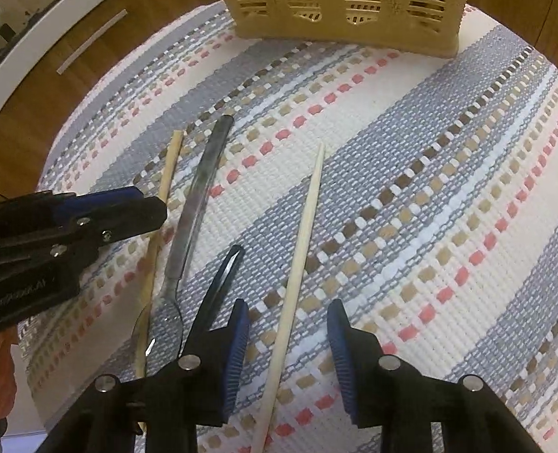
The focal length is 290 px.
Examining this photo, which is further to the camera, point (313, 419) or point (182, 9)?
point (182, 9)

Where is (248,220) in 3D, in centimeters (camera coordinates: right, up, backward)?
(-1.7, 0.3, -15.4)

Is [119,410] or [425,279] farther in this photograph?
[425,279]

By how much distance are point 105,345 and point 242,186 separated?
0.462 feet

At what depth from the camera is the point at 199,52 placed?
218 mm

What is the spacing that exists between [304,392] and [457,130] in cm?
17.0

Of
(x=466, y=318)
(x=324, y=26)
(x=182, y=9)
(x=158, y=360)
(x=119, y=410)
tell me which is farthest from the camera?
(x=182, y=9)

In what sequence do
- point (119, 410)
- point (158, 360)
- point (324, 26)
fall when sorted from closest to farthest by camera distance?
point (119, 410) < point (158, 360) < point (324, 26)

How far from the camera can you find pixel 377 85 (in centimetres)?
16.3

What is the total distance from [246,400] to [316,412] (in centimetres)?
3.6

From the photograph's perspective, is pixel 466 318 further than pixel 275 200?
No

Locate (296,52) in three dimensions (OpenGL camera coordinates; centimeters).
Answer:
(1.2, 13.2, -18.8)

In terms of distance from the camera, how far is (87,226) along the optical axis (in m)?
0.101

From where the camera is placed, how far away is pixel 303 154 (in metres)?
0.159

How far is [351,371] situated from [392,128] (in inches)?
5.33

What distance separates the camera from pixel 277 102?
17.5 cm

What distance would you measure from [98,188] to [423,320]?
9.47 inches

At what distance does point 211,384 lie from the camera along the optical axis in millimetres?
67

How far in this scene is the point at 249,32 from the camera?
7.96 inches

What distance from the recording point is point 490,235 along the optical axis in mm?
120

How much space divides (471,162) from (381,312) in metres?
0.100

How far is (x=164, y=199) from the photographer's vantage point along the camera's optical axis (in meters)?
0.172

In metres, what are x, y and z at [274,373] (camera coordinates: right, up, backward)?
(-0.003, -0.071, -0.125)
